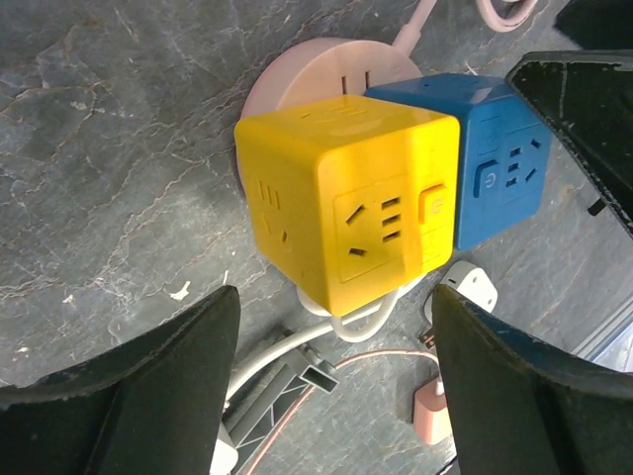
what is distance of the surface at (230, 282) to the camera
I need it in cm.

about 22.1 centimeters

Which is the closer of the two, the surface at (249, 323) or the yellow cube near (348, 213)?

the yellow cube near (348, 213)

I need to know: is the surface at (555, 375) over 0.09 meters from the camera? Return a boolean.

false

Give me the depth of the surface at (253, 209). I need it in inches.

about 6.5 inches

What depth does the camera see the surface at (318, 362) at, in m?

about 0.239 meters

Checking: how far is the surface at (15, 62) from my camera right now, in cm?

about 14.5 centimeters

